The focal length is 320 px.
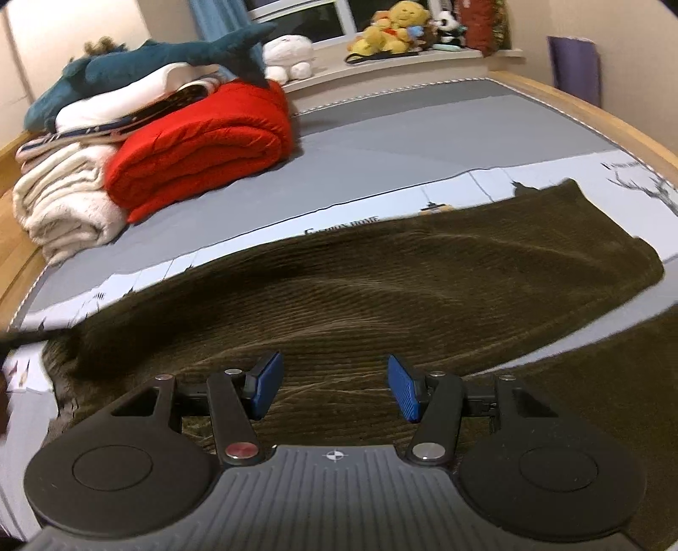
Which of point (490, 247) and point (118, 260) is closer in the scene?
point (490, 247)

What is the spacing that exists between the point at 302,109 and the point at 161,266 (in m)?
0.90

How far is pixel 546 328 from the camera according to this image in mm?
264

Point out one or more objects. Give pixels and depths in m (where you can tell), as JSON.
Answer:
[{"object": "flat grey sheet", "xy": [423, 140], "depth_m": 0.674}, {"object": "white blankets", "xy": [63, 203]}, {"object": "brown pants", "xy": [381, 288]}, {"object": "red quilt", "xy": [198, 143], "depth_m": 0.693}]

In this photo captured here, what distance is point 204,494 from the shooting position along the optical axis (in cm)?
4.3

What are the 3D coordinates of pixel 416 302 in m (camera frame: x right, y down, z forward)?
(0.087, 0.019, 0.332)

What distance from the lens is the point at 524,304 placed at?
0.965 ft

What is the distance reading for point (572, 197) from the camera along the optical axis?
15.05 inches

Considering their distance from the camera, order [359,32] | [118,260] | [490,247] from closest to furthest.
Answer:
[490,247] < [118,260] < [359,32]

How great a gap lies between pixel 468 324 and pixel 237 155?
70.1 cm

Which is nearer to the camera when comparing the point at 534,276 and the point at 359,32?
the point at 534,276

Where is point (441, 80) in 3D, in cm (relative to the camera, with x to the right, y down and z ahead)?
(43.5, -84.0, 105.7)

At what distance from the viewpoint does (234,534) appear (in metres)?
0.04

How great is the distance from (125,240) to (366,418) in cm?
88.0

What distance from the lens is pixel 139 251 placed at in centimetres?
69.5

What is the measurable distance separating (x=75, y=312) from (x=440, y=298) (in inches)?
32.24

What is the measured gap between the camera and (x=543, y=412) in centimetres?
6.7

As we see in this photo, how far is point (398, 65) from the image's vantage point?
3.367ft
